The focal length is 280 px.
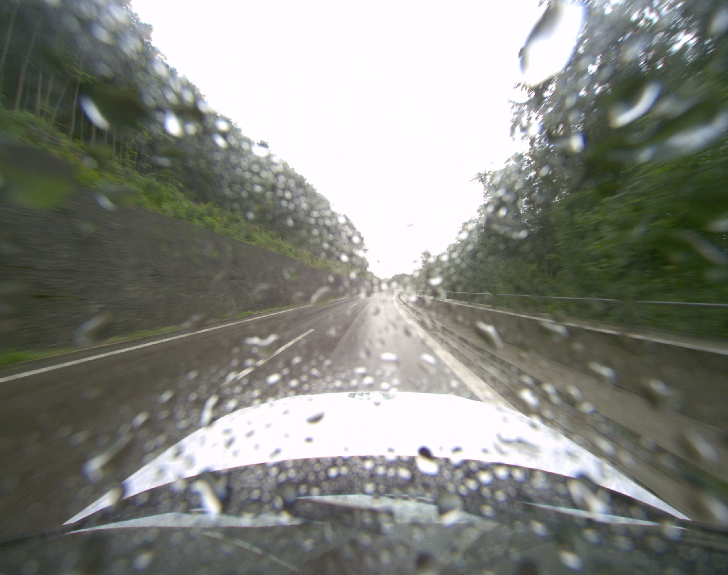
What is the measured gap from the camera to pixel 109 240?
951 cm

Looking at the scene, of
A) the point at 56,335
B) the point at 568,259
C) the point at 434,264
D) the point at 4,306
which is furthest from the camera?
the point at 434,264

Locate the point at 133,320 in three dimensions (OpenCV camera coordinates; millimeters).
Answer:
(-7635, 1080, 9312)

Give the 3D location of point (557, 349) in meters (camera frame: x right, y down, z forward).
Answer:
(3.29, 1.05, 4.70)

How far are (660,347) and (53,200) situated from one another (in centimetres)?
1367

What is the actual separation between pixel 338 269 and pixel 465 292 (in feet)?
169

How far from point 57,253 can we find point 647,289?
18633mm

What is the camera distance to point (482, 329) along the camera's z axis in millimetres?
8000

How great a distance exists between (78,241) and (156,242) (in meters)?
3.28

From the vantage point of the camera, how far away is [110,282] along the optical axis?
357 inches

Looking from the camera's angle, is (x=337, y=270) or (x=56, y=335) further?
(x=337, y=270)

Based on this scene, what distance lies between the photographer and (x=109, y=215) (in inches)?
394

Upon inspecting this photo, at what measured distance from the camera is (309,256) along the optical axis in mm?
54815

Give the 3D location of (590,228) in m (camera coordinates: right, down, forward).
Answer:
(6.69, -1.73, 8.13)

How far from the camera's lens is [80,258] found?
8.34m

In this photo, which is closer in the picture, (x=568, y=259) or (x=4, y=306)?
(x=4, y=306)

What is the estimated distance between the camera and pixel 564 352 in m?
4.61

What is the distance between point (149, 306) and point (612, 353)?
1278 cm

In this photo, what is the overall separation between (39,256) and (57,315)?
160 cm

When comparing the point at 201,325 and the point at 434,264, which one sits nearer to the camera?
the point at 201,325

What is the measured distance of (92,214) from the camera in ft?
30.7

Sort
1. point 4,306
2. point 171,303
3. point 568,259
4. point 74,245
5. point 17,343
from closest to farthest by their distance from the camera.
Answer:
1. point 17,343
2. point 4,306
3. point 74,245
4. point 171,303
5. point 568,259

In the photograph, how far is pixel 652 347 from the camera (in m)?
3.12
